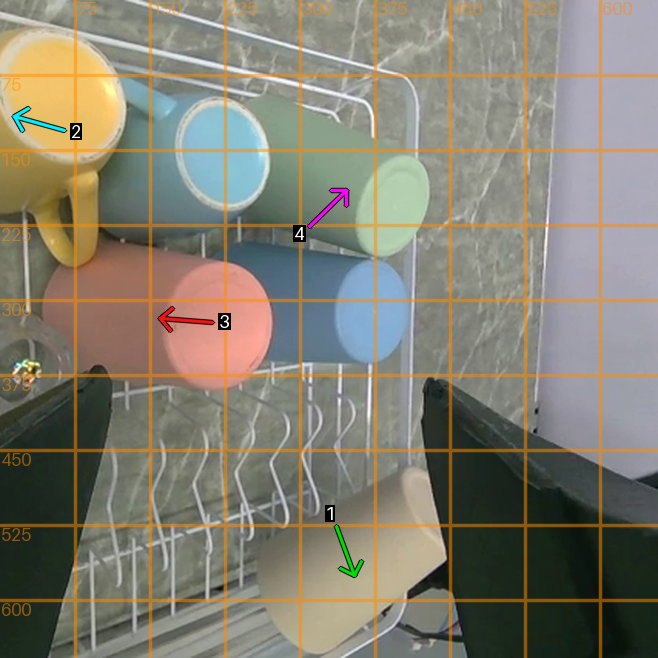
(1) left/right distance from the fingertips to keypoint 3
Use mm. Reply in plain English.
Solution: From here, 52 mm left.
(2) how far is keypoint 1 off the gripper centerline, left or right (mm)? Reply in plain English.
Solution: Something like 45 mm right.
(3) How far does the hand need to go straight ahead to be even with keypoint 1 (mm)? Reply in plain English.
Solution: 31 mm or so.
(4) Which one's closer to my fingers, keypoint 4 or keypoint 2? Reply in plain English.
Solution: The nearer one: keypoint 2.
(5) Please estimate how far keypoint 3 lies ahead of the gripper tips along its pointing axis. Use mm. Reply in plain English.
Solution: Keypoint 3: 88 mm.
